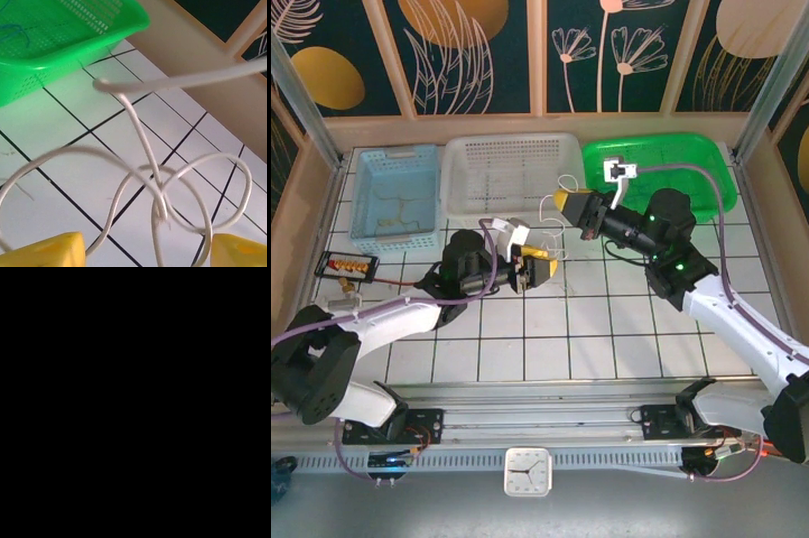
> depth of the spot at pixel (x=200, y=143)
Maybe 0.529 m.
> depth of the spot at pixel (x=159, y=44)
Maybe 0.697 m.
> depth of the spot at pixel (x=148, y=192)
Maybe 0.385 m.
